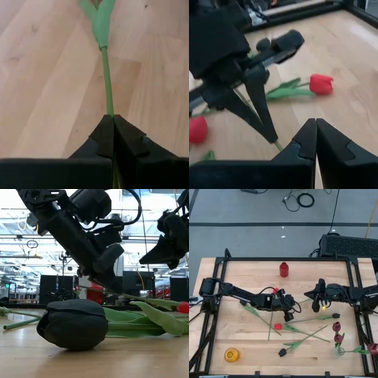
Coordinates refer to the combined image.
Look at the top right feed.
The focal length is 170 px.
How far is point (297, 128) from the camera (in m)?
0.271
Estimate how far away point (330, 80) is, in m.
0.309
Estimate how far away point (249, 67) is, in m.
0.189
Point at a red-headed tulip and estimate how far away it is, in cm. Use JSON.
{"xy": [322, 83], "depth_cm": 30.5}
